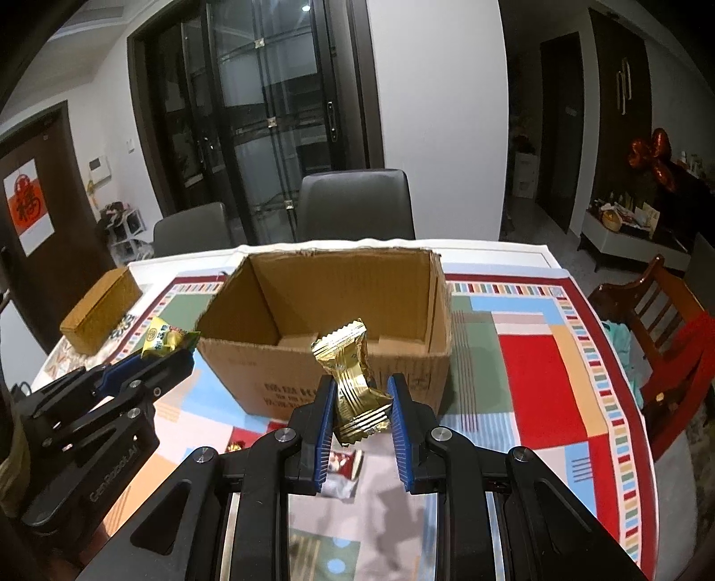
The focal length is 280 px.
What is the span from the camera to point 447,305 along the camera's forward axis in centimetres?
21.6

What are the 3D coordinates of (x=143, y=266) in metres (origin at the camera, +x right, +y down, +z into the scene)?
(-0.806, -0.153, 0.772)

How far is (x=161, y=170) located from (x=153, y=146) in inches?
7.80

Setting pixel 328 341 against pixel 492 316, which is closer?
pixel 328 341

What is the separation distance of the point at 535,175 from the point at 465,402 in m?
3.490

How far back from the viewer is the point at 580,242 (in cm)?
181.8

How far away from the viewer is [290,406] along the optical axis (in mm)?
270

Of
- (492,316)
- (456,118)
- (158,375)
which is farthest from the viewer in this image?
(456,118)

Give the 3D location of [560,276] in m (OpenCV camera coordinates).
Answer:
(0.419, -0.065, 0.469)

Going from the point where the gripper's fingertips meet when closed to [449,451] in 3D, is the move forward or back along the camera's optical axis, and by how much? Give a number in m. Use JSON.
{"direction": "back", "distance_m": 0.062}

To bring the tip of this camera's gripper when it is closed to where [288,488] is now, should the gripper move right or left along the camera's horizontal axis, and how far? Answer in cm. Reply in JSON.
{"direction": "left", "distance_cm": 2.1}

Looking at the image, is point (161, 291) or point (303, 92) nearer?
point (161, 291)

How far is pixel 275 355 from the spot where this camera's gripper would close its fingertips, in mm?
104

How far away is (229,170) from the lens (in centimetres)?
136.2

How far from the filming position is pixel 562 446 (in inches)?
9.00

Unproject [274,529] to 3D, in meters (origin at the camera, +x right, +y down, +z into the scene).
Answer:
(-0.018, 0.047, 0.042)

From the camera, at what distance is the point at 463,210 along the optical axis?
1251 millimetres

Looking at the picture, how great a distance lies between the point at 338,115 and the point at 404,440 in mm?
1435

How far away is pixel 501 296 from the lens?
44.4 centimetres

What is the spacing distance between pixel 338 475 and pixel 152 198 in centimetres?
211.6

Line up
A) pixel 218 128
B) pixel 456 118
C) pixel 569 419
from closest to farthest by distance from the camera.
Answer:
pixel 569 419 → pixel 456 118 → pixel 218 128

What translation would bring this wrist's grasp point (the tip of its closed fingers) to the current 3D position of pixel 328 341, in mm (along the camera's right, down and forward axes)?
(-17, -20, 4)

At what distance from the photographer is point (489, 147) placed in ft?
3.318

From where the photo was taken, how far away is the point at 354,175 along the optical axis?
819mm

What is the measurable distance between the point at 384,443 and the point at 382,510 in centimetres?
7.8

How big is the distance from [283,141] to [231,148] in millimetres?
343

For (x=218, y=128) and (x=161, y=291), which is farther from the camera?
(x=218, y=128)
